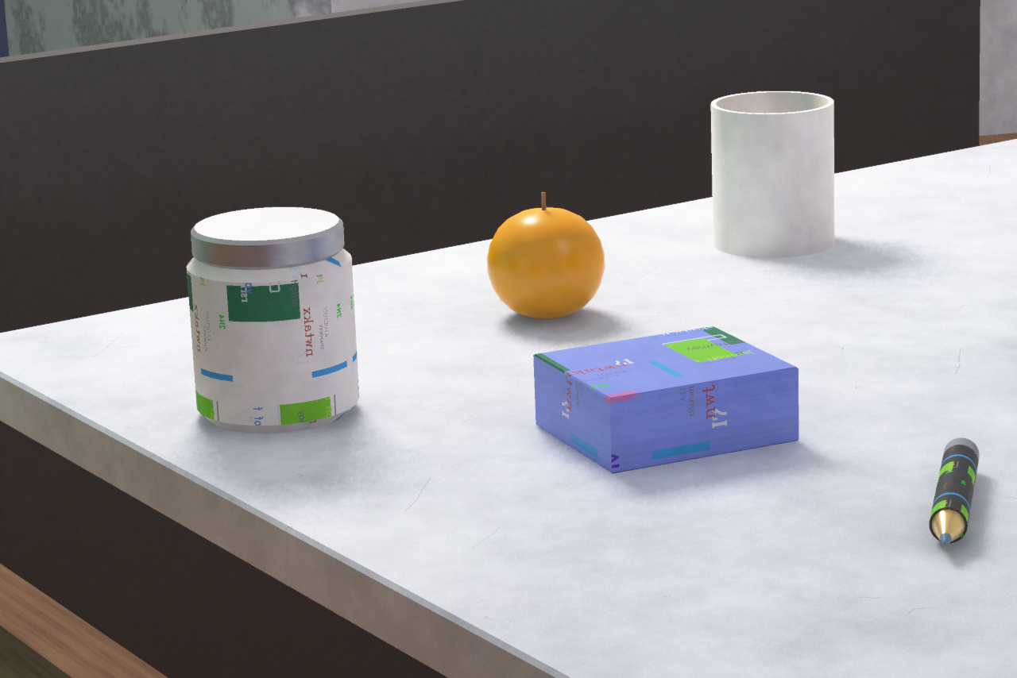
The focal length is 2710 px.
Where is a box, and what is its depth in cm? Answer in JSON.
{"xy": [666, 398], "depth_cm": 127.5}
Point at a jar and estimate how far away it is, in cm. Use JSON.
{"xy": [272, 320], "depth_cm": 133.4}
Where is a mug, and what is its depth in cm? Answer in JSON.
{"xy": [773, 174], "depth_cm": 164.7}
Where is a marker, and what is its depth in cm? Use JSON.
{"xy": [954, 491], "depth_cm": 118.2}
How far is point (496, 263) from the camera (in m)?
1.525
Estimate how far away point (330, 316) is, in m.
1.348
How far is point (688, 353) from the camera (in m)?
1.330
